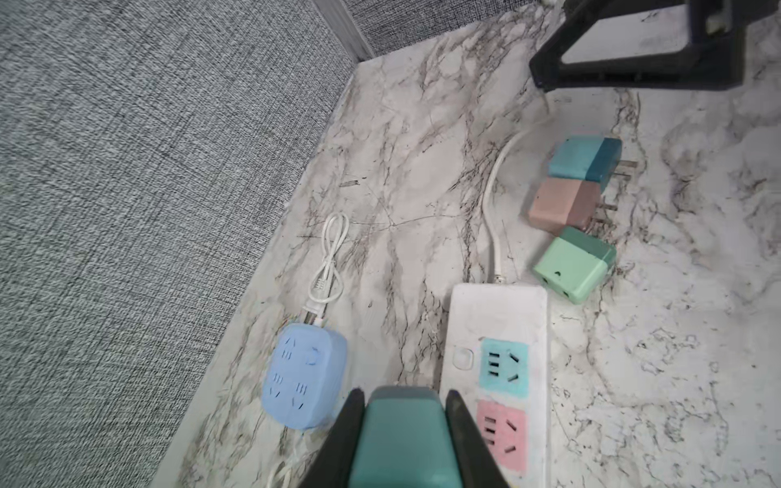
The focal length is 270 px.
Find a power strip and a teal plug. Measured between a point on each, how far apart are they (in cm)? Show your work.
Power strip: pixel (494, 367), depth ≈ 20.1 cm
Teal plug: pixel (587, 156), depth ≈ 23.4 cm
Offset in the image plane ≈ 18.0 cm
Depth offset = 23.4 - 20.1 = 3.3 cm
Straight-line distance = sqrt(offset in the image plane^2 + depth offset^2) = sqrt(18.0^2 + 3.3^2) = 18.3 cm
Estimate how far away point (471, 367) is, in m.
0.207
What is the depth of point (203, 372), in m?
0.416
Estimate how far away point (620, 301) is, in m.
0.205
